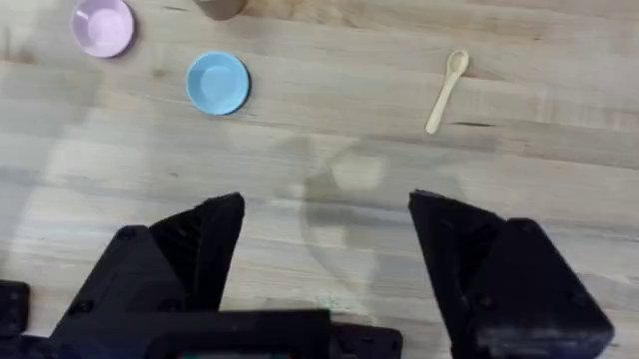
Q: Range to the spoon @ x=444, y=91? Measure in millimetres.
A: approx. 459 mm
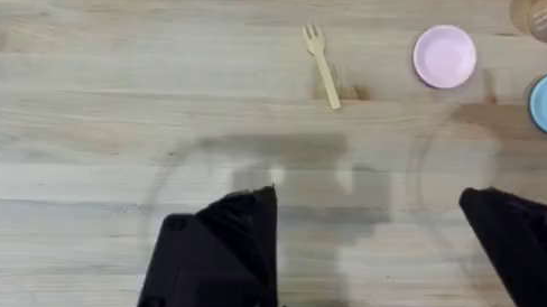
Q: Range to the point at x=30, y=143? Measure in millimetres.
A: approx. 509 mm
